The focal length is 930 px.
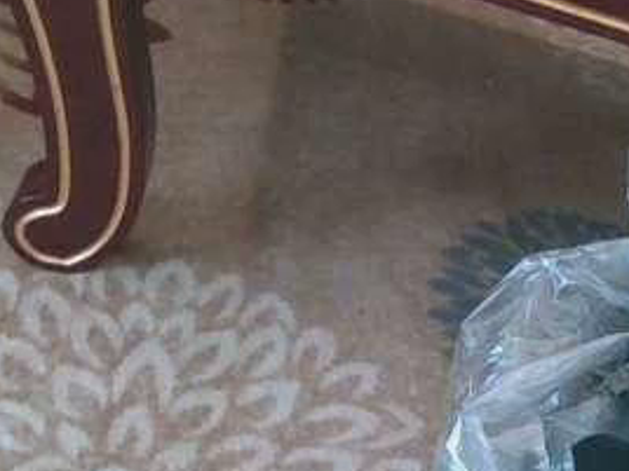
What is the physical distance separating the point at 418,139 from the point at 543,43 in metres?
0.364

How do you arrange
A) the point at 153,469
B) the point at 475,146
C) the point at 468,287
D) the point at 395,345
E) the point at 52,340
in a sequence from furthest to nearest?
1. the point at 475,146
2. the point at 468,287
3. the point at 395,345
4. the point at 52,340
5. the point at 153,469

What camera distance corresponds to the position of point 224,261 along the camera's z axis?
2.599ft

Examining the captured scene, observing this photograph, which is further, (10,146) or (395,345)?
(10,146)

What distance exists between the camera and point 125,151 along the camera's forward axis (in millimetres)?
674

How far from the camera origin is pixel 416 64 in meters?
1.124

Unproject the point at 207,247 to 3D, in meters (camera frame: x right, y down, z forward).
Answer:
(-0.087, 0.012, 0.801)

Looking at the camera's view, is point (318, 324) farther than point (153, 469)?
Yes

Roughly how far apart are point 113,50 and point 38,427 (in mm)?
249

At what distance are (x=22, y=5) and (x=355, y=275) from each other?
335 mm

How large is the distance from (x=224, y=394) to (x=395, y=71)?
542 mm

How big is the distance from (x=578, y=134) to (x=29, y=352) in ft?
2.265

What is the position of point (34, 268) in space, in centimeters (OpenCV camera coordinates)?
(-20.9, 2.7, 74.2)

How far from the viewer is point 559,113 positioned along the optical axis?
3.685 feet

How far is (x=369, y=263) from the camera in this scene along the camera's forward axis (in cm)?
83.1

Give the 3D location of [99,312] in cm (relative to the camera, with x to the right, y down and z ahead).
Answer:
(-15.8, 6.0, 72.1)

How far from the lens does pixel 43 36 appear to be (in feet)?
2.047

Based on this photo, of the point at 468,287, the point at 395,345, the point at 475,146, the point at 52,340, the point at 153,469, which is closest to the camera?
the point at 153,469

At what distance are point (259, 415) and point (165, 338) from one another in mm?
96

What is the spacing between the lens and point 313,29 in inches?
44.27

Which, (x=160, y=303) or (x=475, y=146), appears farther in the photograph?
(x=475, y=146)

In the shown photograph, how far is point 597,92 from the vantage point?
1.193 metres

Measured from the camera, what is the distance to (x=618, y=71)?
1.257 m
